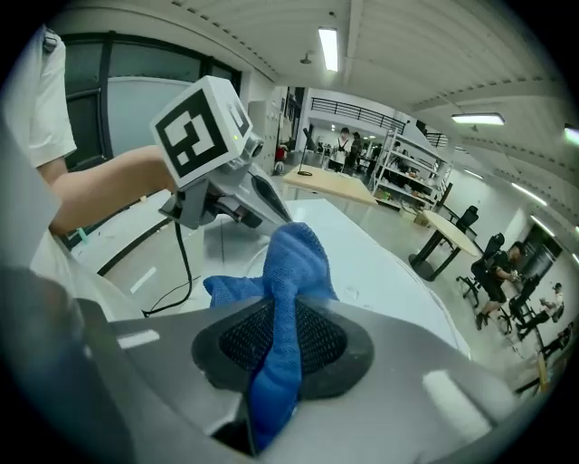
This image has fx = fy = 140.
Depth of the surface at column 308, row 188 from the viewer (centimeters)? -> 129
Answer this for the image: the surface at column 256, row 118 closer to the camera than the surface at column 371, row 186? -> yes
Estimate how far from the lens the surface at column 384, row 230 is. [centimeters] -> 227
